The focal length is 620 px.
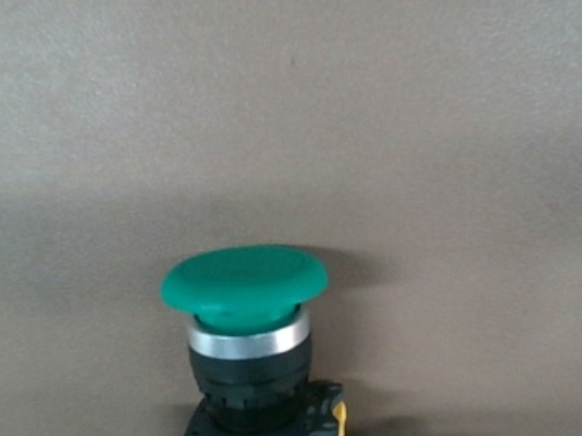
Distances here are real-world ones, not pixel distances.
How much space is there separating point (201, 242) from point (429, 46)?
0.076 metres

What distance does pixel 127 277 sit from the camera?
16.7 centimetres

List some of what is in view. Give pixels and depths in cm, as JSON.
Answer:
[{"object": "green button", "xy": [249, 394], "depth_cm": 14.0}]

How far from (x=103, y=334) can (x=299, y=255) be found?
62mm

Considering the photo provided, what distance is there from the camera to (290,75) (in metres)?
0.153

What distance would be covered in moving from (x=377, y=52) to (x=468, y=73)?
0.074 feet

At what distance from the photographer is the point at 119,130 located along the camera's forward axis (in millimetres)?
160

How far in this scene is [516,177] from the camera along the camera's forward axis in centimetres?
14.9

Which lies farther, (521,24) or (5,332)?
(5,332)

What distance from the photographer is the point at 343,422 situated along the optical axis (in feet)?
0.506

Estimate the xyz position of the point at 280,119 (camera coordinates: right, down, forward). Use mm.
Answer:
(-3, -25, 155)

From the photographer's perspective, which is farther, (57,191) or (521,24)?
(57,191)

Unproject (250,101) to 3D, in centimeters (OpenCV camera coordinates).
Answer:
(-1.0, -2.9, 15.5)

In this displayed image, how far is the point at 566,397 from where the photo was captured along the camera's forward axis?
0.155m

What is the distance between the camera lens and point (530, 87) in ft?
0.478

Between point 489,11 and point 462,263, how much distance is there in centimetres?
6.1

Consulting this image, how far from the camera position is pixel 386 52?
0.149 metres
